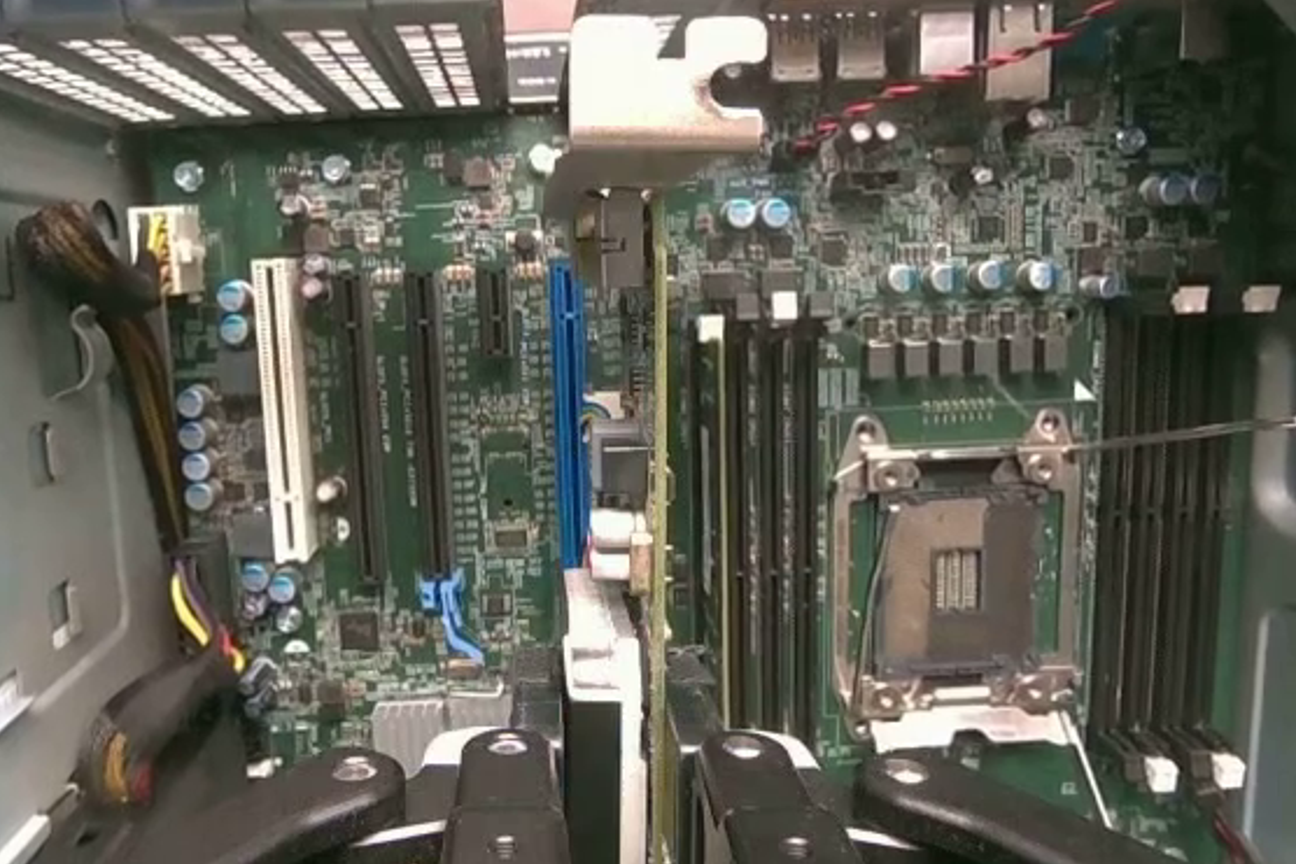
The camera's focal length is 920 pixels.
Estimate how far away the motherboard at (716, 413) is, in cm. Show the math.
Real span ~ 32.0 cm
Edges: (175, 382), (1241, 444)
Span in pixels = sqrt((1241 - 175)**2 + (444 - 382)**2) = 1068 px
Distance from the camera = focal length * real span / span in pixels = 920 * 32.0 / 1068 = 27.6 cm
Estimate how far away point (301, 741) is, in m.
0.282
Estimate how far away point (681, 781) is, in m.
0.115
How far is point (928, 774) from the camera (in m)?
0.101
